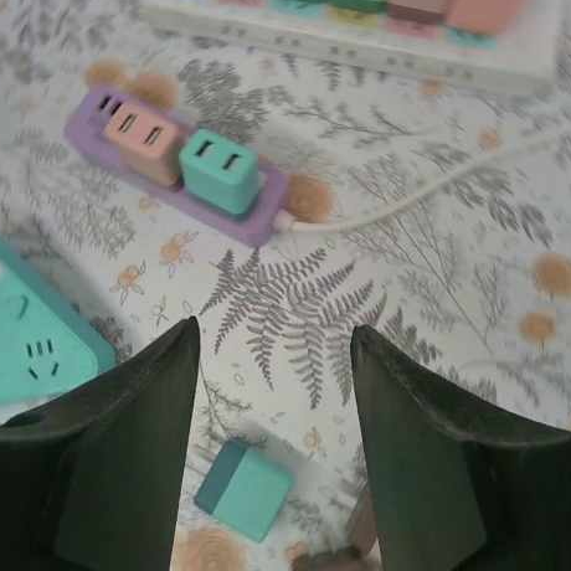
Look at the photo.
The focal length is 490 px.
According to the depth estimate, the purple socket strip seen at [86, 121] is 33.5 centimetres from the camera.
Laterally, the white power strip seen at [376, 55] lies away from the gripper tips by 7.0 centimetres to the right.
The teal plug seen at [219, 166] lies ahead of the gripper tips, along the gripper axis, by 13.5 centimetres.
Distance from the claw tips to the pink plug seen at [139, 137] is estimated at 17.9 centimetres.
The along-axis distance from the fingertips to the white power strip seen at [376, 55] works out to 26.3 centimetres.
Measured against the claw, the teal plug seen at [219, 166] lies left.
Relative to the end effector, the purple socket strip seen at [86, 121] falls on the left.
